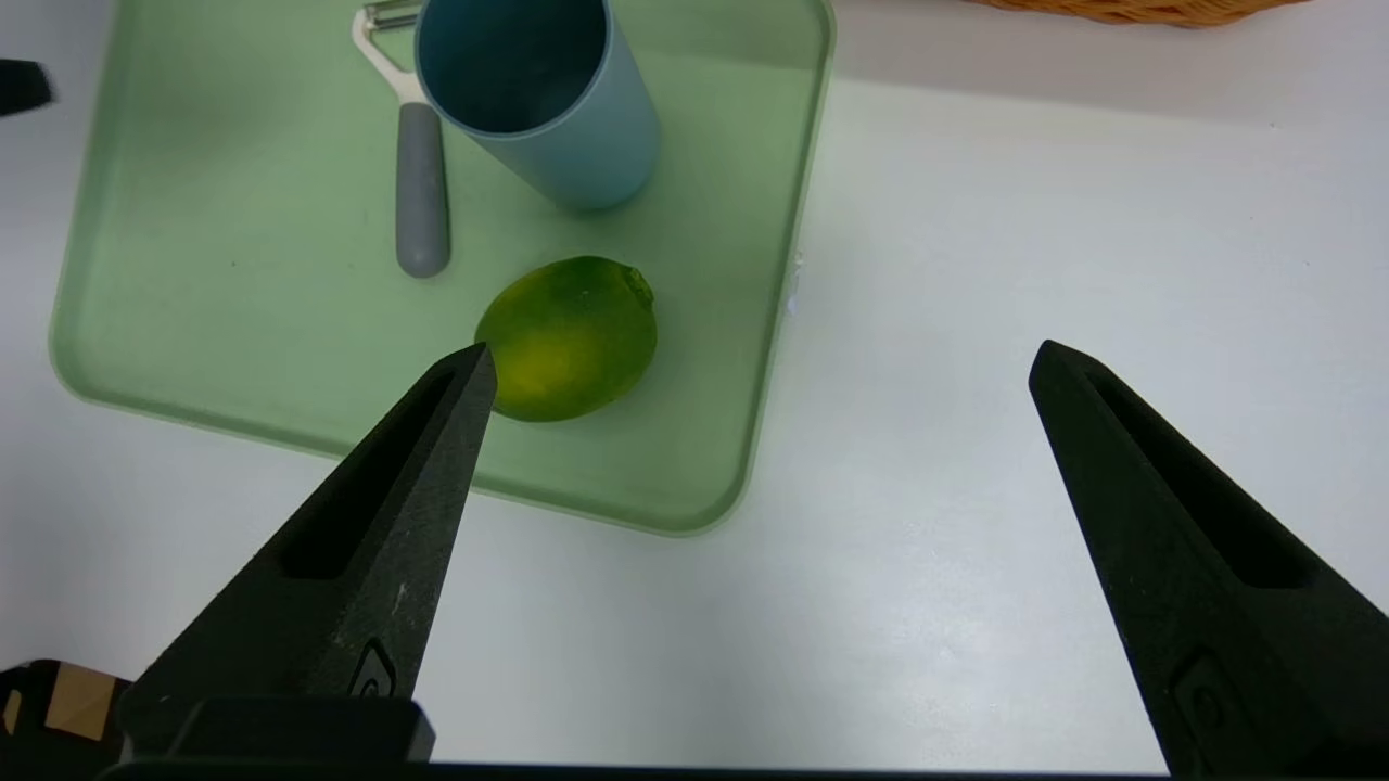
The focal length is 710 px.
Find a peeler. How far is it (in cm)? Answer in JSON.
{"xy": [421, 196], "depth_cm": 33.8}
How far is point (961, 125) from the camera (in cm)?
32.6
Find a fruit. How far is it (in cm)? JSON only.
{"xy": [566, 329], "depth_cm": 28.2}
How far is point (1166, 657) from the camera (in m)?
0.080
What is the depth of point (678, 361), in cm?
33.7
